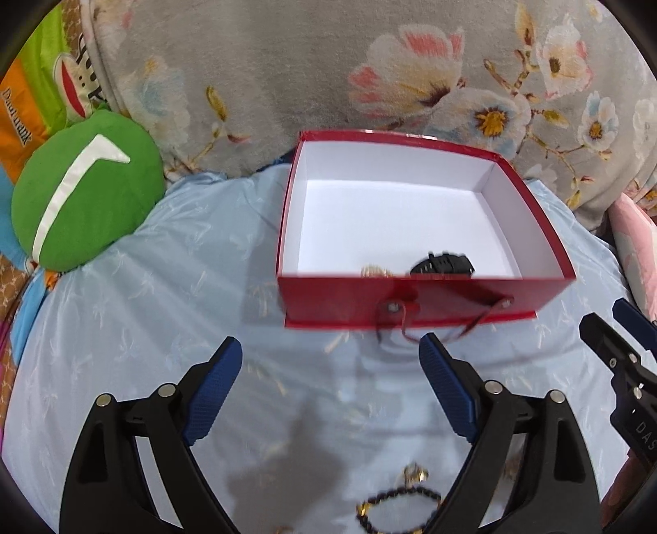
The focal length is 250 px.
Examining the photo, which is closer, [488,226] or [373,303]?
[373,303]

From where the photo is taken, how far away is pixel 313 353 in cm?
23.0

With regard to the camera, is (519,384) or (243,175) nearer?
(519,384)

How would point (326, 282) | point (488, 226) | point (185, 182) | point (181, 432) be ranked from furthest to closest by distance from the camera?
point (185, 182) → point (488, 226) → point (326, 282) → point (181, 432)

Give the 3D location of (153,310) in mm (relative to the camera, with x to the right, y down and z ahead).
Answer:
(-209, 53, 247)

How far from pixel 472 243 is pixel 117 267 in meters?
0.535

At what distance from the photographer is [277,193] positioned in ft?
1.227

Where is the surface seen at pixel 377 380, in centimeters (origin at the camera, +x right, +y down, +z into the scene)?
(4.5, 10.3, 21.0)

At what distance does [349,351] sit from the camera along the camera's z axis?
0.232 metres

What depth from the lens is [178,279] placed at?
0.282 metres

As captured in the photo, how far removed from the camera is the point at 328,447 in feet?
0.549

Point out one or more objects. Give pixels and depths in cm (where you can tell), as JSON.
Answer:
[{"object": "green pillow", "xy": [82, 192]}, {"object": "black bead bracelet", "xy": [396, 507]}, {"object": "light blue bed sheet", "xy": [122, 308], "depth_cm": 24.4}, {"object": "red cord handle", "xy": [472, 328]}, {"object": "red box", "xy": [410, 304], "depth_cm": 19.9}, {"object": "black watch", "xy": [444, 265], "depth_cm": 25.5}]

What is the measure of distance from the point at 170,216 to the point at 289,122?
0.257m

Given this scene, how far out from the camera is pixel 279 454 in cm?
16.1

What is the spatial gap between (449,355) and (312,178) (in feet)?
1.162

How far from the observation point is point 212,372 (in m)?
0.081

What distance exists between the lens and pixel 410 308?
0.196 m

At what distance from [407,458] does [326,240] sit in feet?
0.846
